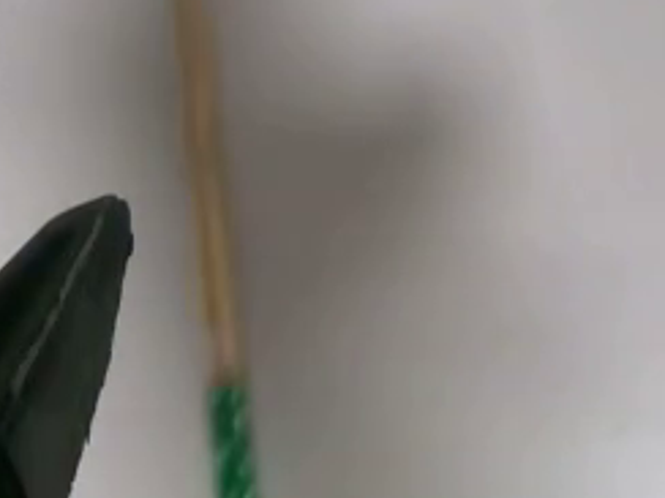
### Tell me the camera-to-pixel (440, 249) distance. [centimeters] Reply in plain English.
In this image, the depth of pixel (440, 249) is roughly 34.9 centimetres.

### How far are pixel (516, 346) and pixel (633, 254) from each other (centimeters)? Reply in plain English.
Taking depth into account, pixel (516, 346) and pixel (633, 254) are 5.9 centimetres apart.

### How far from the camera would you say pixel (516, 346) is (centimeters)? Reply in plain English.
Looking through the camera, pixel (516, 346) is about 33.7 centimetres away.

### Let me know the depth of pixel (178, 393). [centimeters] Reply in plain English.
Measured from the camera, pixel (178, 393) is 34.1 centimetres away.

